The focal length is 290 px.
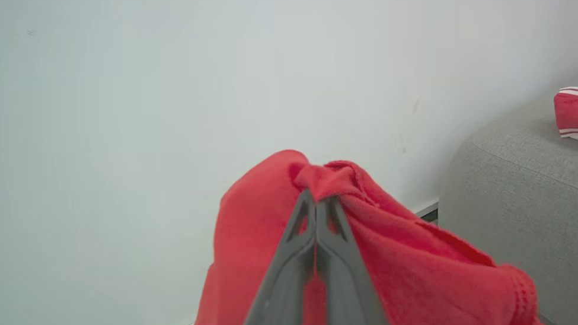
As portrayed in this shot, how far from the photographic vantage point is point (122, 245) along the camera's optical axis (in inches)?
18.27

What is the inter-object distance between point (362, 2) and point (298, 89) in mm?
172

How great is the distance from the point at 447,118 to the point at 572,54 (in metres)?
0.477

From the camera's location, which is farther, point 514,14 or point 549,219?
point 514,14

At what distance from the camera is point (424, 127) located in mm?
619

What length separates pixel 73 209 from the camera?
1.378 ft

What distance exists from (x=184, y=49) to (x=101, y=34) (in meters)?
0.095

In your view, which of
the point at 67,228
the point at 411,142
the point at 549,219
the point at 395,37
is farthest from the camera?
the point at 411,142

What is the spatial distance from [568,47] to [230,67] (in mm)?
896

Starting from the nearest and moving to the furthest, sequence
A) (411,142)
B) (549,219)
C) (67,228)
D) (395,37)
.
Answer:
(549,219) < (67,228) < (395,37) < (411,142)

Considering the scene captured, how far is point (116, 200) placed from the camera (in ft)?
1.439

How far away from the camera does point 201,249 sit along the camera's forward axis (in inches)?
20.49

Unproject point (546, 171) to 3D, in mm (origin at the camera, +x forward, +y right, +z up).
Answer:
(373, 370, -11)

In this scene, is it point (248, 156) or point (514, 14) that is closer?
point (248, 156)

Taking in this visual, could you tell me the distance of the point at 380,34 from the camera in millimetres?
503

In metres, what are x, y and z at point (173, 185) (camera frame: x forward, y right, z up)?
(0.463, -0.180, -0.037)

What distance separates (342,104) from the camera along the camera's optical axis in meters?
0.523

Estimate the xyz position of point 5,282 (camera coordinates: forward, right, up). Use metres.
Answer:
(0.414, -0.415, -0.173)

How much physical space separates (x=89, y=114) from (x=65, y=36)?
9.2cm

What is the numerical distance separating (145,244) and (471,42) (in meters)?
0.737

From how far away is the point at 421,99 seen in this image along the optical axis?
0.587m

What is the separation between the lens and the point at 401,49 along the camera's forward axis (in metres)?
0.527

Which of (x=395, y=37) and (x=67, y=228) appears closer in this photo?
(x=67, y=228)
